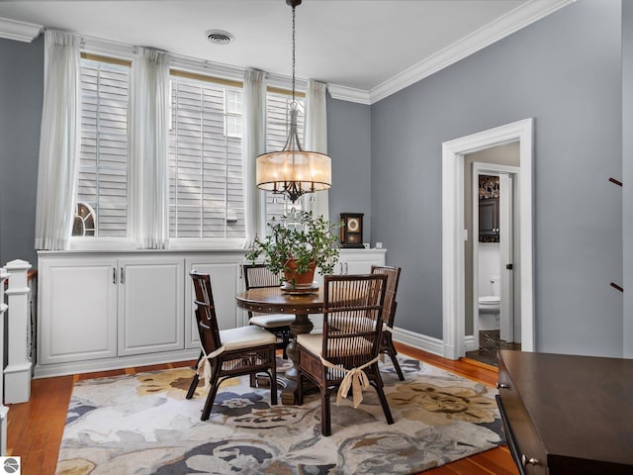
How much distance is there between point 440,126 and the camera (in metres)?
4.15

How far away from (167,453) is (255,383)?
1052mm

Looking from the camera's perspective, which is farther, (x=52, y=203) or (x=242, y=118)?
(x=242, y=118)

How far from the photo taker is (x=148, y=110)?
3945 millimetres

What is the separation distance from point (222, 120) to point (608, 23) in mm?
3393

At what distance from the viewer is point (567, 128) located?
2.94m

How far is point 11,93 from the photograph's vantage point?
3.53 meters

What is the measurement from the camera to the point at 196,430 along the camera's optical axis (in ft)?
7.91

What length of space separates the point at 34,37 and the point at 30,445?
3290 millimetres

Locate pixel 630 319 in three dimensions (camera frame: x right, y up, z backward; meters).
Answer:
(1.42, -0.37, -1.85)

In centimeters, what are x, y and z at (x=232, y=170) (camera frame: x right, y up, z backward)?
(-90, 72, -443)

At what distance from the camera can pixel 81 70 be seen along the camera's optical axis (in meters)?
3.81

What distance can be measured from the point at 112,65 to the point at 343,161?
8.66 feet

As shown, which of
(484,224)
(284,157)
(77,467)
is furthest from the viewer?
(484,224)

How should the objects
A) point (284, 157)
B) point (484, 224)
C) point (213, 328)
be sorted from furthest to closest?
point (484, 224) > point (284, 157) > point (213, 328)

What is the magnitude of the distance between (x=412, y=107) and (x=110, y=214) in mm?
3310

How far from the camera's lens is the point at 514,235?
4.58 m

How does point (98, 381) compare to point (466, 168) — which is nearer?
point (98, 381)

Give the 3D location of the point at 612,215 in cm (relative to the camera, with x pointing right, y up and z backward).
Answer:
(192, 14, -266)

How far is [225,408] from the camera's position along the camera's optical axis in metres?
2.75

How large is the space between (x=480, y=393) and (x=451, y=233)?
61.2 inches

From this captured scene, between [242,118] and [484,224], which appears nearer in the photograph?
[242,118]

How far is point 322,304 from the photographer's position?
8.48 ft
